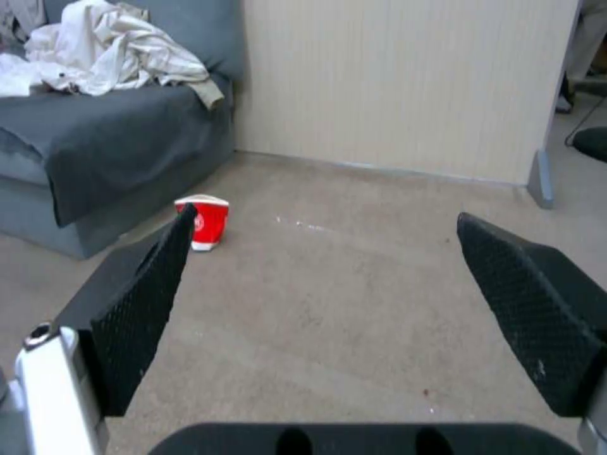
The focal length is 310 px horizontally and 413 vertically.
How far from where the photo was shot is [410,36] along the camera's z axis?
1.05m

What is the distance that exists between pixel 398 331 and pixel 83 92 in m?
1.05

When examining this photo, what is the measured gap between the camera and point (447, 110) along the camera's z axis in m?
1.09

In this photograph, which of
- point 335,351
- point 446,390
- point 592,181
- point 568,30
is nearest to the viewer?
point 446,390

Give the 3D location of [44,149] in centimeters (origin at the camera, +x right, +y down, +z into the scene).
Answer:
(-56.6, -13.4, 67.1)

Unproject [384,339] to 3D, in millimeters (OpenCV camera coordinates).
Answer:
(160, 160, 609)

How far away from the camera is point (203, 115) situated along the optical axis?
1098 millimetres

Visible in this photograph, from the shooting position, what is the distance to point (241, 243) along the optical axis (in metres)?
0.88

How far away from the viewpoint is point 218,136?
1228 mm

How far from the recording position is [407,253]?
2.703 ft

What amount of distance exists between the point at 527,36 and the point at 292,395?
1061 millimetres

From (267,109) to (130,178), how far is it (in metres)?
0.63

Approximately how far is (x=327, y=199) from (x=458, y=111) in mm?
520

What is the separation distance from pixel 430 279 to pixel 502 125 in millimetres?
609

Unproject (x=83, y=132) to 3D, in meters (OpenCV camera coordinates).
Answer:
(-0.529, -0.179, 0.739)

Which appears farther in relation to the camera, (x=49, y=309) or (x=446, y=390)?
(x=49, y=309)

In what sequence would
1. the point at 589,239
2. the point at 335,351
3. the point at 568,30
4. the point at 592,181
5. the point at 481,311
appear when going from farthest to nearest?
the point at 592,181
the point at 568,30
the point at 589,239
the point at 481,311
the point at 335,351

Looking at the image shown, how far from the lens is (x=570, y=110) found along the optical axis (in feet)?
5.95

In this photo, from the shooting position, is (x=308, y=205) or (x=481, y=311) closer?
(x=481, y=311)

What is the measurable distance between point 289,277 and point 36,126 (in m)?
0.65

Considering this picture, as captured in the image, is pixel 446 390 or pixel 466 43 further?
pixel 466 43

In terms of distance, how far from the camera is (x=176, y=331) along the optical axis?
0.64 m

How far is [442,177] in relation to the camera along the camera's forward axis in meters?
1.17
